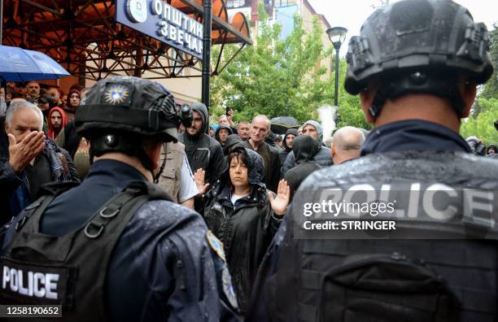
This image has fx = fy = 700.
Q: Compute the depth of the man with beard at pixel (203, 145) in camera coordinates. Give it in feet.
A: About 13.8 ft
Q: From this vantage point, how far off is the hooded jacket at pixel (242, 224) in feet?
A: About 11.9 ft
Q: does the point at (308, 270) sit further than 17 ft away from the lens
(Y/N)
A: N
